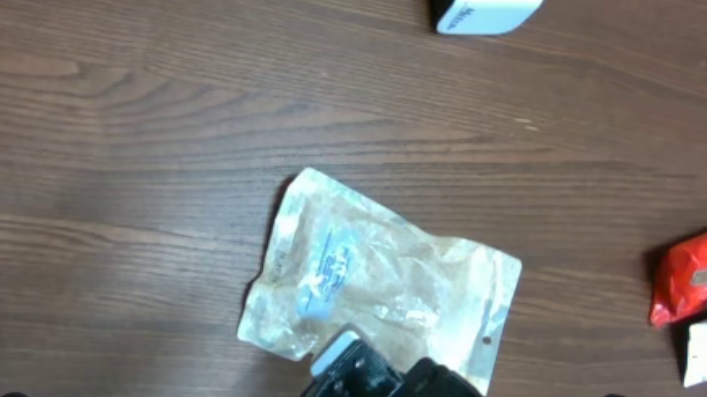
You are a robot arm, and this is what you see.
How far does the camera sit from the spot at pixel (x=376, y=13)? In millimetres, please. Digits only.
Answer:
502
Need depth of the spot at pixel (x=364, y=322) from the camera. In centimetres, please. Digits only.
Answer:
45.6
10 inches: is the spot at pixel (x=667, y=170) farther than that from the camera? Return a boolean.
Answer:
True
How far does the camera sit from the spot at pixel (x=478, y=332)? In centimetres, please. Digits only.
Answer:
49.1
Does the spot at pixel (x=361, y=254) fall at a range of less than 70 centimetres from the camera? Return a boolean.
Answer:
True
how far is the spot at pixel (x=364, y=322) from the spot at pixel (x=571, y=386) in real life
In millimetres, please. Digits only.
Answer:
232
